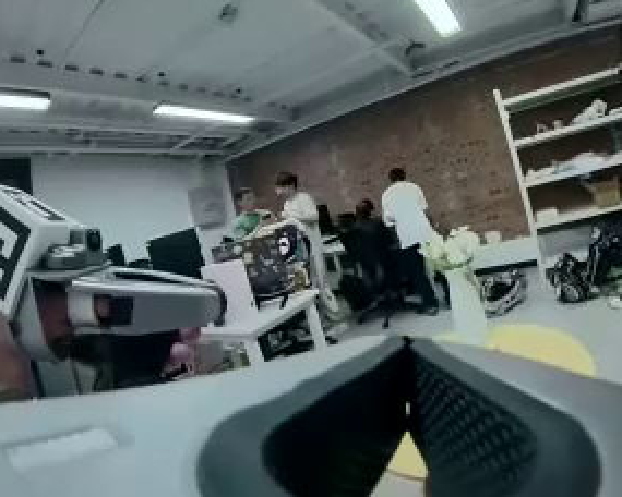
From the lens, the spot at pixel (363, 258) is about 3.2 m away.
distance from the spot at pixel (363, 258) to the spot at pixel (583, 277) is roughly 2.0 m
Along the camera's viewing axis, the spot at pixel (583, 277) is 2.1 m out.
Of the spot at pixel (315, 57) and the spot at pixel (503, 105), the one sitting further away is the spot at pixel (315, 57).
